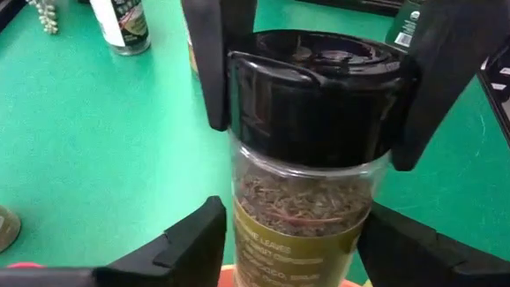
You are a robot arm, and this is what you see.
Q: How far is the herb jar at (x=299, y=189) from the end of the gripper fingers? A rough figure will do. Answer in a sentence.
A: I'd put it at 4 centimetres.
